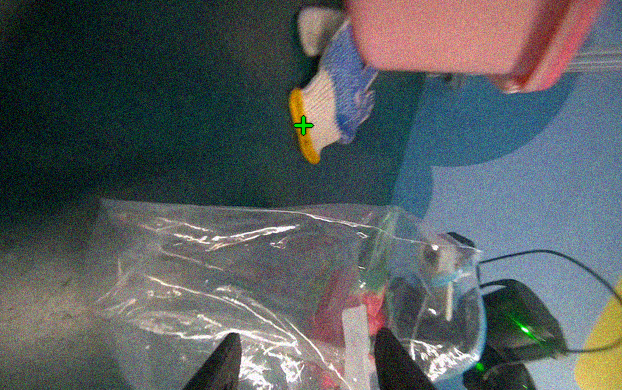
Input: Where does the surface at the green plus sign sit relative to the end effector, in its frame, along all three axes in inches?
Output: 0.2 inches left; 2.3 inches up; 6.1 inches forward.
